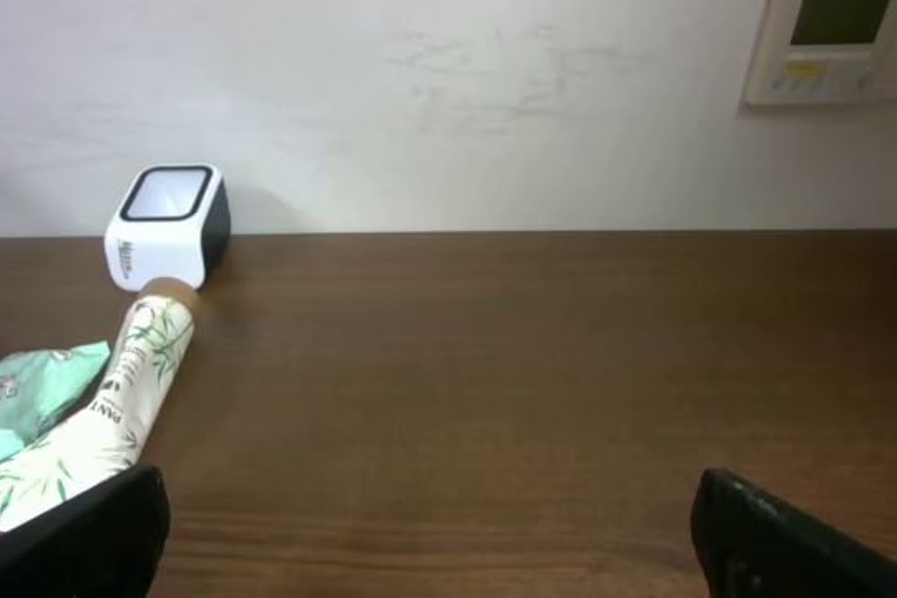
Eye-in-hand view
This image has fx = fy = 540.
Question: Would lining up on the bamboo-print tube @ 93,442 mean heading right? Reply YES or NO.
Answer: NO.

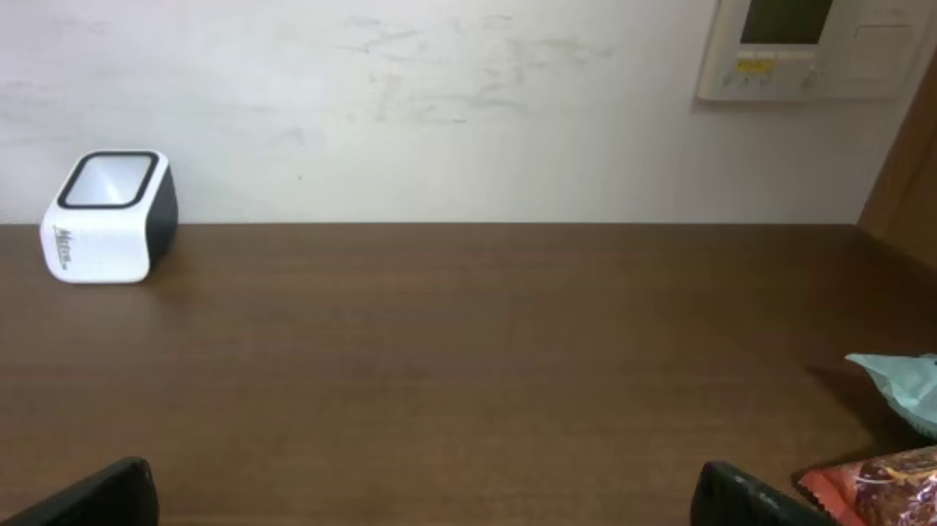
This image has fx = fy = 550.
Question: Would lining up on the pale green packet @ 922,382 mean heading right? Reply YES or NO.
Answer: YES.

